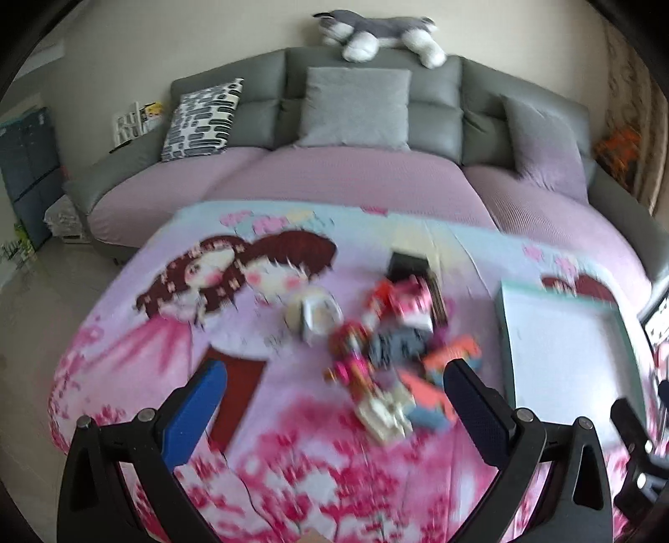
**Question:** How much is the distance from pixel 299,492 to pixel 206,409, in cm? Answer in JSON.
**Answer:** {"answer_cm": 15.5}

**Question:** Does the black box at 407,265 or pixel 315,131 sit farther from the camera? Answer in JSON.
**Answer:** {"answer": "pixel 315,131"}

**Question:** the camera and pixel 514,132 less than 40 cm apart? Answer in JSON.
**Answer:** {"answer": false}

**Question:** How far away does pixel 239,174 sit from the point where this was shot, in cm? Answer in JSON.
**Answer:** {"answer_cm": 69.2}

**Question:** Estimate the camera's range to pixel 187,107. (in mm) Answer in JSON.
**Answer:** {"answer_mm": 831}

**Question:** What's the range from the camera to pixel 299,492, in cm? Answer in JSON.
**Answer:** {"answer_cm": 16.8}

